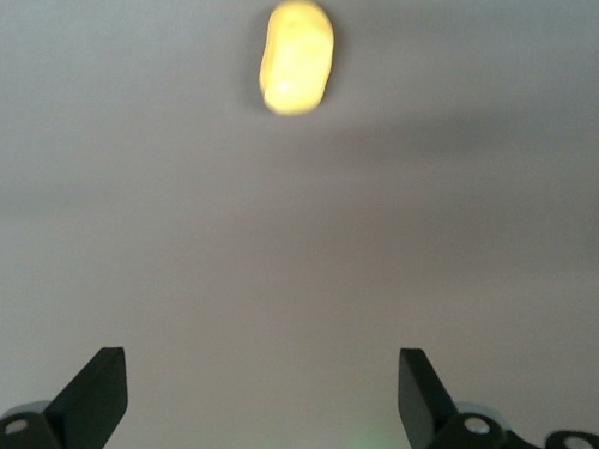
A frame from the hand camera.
For the tool tip to get to the potato, move it 1.3 cm right, 15.9 cm up and 21.3 cm forward.
